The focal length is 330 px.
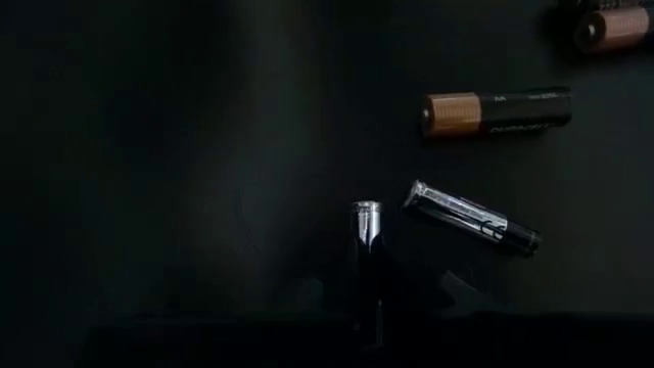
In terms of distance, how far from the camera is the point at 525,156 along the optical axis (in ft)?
0.329

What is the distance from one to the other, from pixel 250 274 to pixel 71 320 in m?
0.050

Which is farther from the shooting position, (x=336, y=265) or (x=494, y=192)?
(x=494, y=192)

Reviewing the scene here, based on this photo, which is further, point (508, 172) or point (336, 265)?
point (508, 172)

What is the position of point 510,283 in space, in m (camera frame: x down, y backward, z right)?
(0.027, -0.090, 0.049)

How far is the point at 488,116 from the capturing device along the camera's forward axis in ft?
0.303

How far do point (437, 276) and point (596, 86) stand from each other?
8.6 centimetres

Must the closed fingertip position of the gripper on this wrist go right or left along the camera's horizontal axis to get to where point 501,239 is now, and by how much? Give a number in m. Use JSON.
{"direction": "right", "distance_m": 0.036}

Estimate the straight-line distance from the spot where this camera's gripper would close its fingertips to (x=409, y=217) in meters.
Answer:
0.022

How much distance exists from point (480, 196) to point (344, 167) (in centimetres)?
4.1

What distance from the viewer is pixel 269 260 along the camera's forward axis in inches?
3.66

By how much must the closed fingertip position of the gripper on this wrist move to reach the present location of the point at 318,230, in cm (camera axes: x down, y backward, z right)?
(-0.6, 1.4, -1.4)

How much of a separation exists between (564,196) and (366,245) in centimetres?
6.3

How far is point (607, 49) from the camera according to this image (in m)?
0.105

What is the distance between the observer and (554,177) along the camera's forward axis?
0.327ft

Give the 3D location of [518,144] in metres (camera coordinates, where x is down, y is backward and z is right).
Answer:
(-0.013, -0.101, 0.058)

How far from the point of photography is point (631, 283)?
0.314ft

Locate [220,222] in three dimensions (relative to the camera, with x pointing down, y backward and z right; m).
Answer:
(0.010, -0.094, -0.031)

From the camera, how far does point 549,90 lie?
100 millimetres

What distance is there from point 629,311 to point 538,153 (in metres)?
0.052

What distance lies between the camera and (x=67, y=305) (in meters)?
0.090

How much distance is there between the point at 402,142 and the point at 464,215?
0.090ft

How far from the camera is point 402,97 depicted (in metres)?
0.102

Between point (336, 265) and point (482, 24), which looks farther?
point (482, 24)
